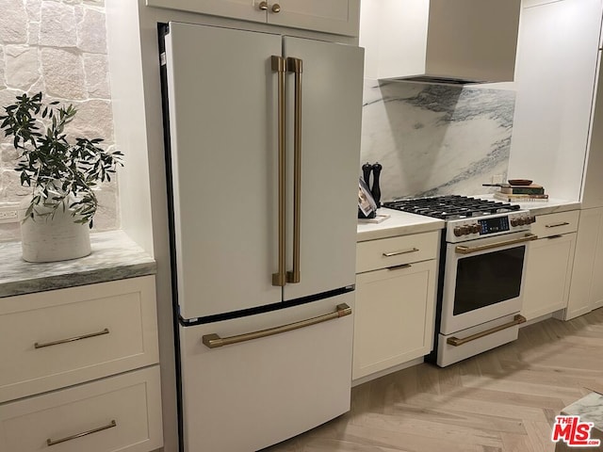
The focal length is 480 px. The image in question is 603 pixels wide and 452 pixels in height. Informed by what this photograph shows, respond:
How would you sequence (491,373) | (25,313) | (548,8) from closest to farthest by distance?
(25,313), (491,373), (548,8)

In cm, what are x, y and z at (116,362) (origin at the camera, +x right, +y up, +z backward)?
(-65, -48, -167)

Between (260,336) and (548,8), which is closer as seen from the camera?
(260,336)

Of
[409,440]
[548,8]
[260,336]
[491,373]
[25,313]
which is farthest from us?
[548,8]

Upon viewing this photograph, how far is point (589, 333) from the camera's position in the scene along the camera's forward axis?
327cm

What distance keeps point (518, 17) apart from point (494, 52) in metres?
0.28

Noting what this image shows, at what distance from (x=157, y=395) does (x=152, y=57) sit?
1.21 meters

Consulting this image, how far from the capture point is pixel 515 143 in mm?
3580

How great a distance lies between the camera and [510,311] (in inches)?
116

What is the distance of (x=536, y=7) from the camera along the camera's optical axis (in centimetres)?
333

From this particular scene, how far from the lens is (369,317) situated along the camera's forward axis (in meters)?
2.36

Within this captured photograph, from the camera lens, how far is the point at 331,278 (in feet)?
6.49

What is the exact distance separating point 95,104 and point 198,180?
0.78m

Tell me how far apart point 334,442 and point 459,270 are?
3.64 feet

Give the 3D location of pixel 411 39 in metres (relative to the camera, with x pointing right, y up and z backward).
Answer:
(0.60, 1.02, -2.58)

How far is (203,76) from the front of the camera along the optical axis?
1.54 metres

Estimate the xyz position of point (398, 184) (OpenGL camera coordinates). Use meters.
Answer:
(0.62, 0.27, -3.05)

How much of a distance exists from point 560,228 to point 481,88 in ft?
3.57

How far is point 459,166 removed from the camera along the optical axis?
10.9 ft

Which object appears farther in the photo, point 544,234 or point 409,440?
point 544,234

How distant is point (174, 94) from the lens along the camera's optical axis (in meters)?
1.51

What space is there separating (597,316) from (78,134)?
3692 millimetres

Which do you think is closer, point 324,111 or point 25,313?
point 25,313
